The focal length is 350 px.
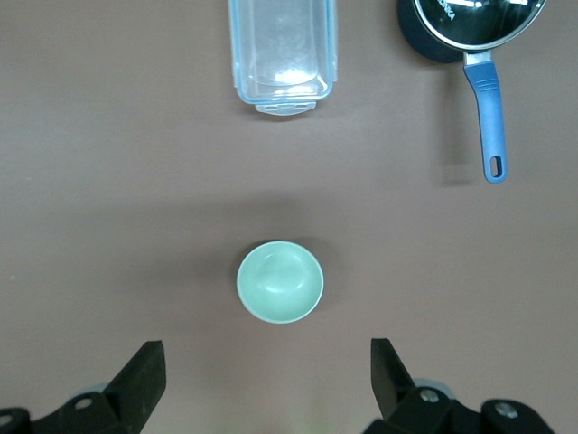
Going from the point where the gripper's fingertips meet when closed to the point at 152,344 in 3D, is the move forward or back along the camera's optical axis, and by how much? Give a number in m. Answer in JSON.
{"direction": "back", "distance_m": 0.020}

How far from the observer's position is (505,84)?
0.53 meters

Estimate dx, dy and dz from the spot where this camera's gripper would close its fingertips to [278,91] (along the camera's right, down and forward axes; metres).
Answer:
(-0.006, -0.232, 0.311)

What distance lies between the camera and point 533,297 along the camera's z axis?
59.0 centimetres

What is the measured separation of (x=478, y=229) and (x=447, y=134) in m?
0.16

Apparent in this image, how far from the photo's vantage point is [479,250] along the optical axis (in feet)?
1.90

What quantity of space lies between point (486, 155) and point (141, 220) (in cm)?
53.1

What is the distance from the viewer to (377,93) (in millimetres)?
537

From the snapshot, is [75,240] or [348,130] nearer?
[348,130]

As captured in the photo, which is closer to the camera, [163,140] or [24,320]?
[163,140]

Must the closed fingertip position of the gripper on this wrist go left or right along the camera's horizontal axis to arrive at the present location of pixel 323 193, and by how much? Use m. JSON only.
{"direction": "right", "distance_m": 0.063}

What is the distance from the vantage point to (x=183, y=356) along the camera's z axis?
620 millimetres

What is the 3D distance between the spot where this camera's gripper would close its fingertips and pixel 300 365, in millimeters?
501

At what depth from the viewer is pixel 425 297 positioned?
0.60 metres

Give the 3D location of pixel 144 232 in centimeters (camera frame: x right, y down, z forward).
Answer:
(-24.6, 2.4, 58.1)

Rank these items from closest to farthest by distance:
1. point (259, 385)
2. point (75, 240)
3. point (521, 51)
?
point (521, 51) < point (75, 240) < point (259, 385)

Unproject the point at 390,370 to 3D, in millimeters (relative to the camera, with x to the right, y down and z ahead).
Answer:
(34, 52, 119)

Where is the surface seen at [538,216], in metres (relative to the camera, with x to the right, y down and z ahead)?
(0.404, -0.003, 0.566)

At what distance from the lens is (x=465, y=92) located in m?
0.54

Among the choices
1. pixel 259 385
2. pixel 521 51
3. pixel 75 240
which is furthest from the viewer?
pixel 259 385

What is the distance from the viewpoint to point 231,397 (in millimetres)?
633

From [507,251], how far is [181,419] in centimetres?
64.7

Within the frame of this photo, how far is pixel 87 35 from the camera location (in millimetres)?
527

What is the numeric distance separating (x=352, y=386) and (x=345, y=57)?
55.6 cm

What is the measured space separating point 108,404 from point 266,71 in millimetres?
452

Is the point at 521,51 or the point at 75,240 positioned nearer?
the point at 521,51

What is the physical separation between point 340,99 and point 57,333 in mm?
633
